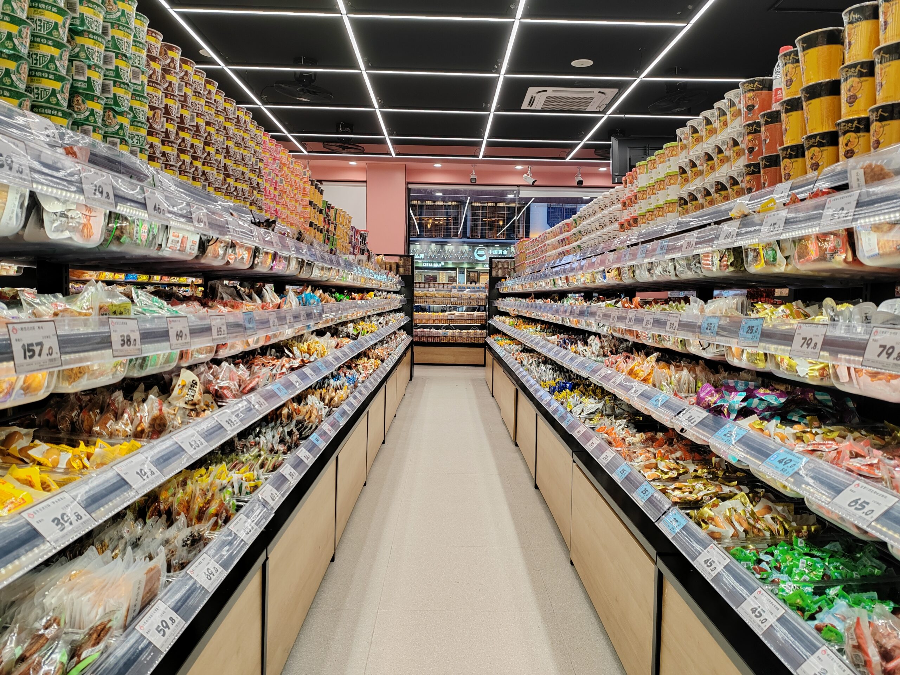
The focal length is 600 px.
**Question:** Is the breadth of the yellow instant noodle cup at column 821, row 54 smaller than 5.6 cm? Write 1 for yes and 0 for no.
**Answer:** 0

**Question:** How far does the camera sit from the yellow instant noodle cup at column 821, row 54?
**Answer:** 1.137 m.

